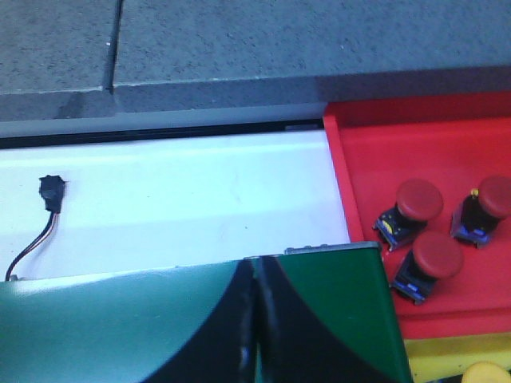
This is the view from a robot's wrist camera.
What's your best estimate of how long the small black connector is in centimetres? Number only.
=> 3.8
